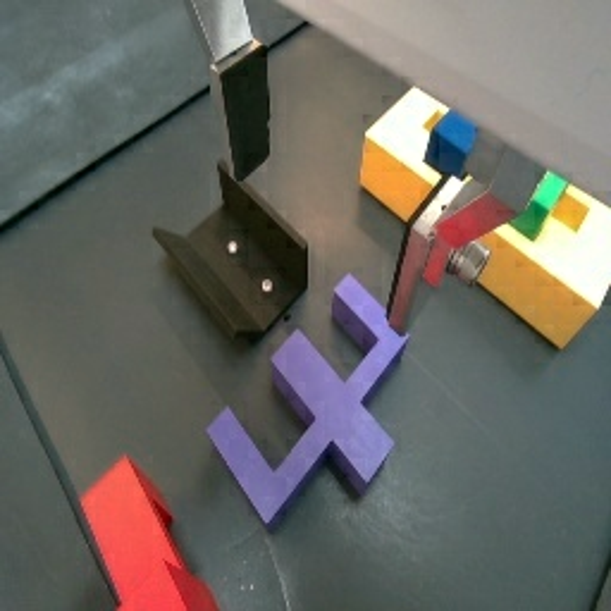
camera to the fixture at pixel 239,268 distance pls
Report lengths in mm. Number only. 364
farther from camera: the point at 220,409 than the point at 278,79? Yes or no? No.
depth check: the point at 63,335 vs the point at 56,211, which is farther point at 56,211
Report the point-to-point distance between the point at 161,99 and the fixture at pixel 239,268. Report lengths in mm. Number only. 222
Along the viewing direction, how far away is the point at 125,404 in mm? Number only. 311
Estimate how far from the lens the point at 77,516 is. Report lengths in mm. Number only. 274
